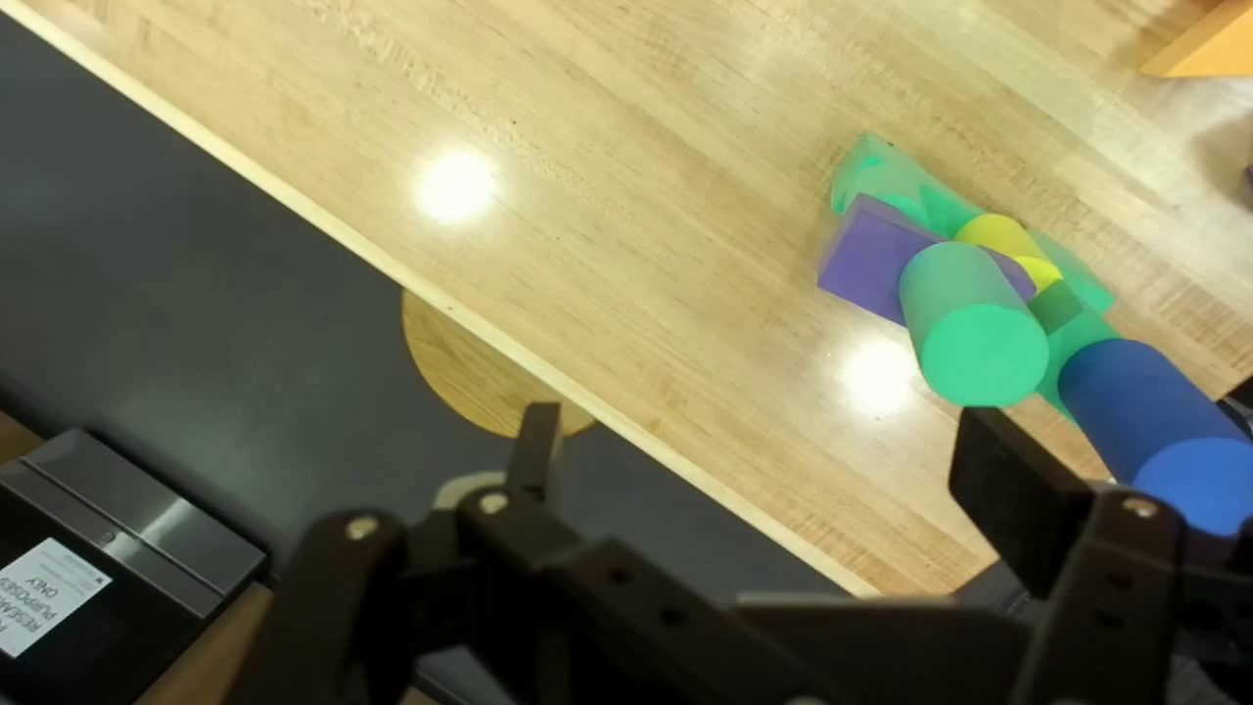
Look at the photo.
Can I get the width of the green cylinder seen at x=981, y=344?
The green cylinder seen at x=981, y=344: about 37 millimeters.
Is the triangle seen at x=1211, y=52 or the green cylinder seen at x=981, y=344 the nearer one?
Pretty sure it's the green cylinder.
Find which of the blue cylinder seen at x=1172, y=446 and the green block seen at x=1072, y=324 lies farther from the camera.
The green block lies farther out.
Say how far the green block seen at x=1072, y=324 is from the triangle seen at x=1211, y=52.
I get 190 millimeters.
